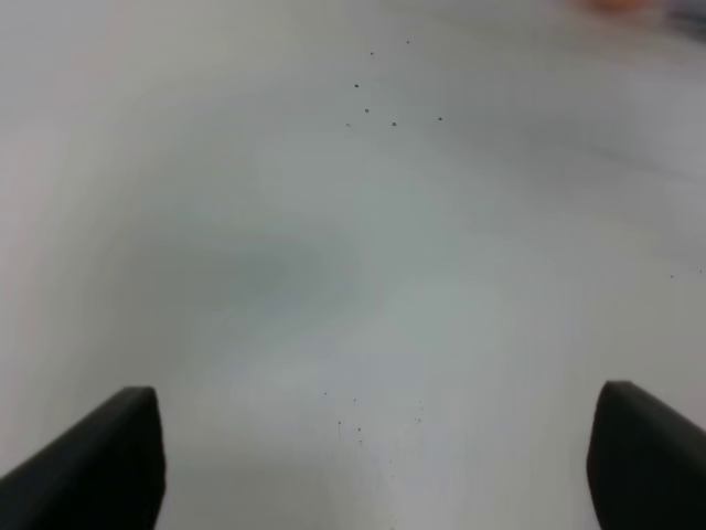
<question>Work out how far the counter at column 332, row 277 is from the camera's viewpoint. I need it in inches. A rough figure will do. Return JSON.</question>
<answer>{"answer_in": 16}</answer>
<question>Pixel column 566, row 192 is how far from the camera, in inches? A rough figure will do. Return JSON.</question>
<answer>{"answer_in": 18}</answer>
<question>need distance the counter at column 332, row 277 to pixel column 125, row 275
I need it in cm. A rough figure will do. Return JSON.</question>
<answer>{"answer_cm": 12}</answer>
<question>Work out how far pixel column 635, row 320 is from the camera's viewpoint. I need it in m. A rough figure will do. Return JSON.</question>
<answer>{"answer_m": 0.40}</answer>
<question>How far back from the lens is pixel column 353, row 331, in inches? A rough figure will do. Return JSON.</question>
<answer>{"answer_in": 15}</answer>
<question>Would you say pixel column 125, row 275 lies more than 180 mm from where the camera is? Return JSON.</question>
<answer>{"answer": true}</answer>
